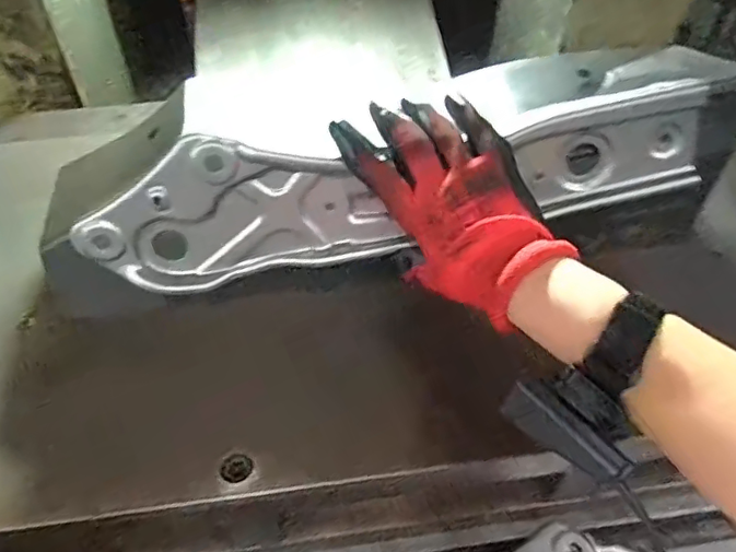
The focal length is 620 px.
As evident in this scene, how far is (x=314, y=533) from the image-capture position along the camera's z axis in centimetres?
49.9

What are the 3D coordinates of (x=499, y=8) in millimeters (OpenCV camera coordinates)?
(226, -464, 1064)

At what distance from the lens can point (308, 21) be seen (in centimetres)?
111.9

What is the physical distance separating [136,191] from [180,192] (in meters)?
0.029

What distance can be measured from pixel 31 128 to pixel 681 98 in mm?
707

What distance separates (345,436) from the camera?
0.521m

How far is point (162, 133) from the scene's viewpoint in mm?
463

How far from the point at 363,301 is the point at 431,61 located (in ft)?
2.451

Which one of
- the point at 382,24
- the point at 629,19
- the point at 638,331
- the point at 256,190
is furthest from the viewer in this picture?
the point at 382,24

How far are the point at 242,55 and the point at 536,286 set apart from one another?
3.100 feet

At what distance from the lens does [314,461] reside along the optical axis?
0.517 metres

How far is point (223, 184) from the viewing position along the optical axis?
415 mm

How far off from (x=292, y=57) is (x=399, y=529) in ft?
2.941

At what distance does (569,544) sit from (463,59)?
898mm

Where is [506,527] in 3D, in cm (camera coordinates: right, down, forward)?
(10.9, 19.7, 49.7)

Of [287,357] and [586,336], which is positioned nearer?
[586,336]

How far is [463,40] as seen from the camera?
3.736ft

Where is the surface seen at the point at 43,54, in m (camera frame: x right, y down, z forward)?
(-0.410, -0.281, 0.772)

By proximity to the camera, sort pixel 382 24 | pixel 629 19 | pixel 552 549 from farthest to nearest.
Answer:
pixel 382 24, pixel 629 19, pixel 552 549

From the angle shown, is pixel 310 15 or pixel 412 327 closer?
pixel 412 327

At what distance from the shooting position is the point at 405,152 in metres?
0.402

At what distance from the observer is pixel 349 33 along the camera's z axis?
3.676 feet

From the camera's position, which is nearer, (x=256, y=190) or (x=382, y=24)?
(x=256, y=190)
